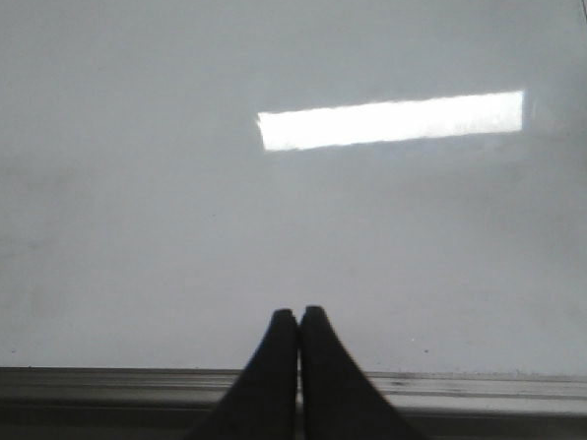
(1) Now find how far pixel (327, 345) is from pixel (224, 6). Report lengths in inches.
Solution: 12.2 in.
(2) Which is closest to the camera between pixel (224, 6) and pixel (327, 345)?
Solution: Pixel (327, 345).
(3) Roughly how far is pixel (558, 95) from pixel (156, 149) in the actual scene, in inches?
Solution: 9.9 in.
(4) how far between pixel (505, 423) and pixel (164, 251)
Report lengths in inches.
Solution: 8.2 in.
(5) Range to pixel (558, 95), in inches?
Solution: 11.3 in.
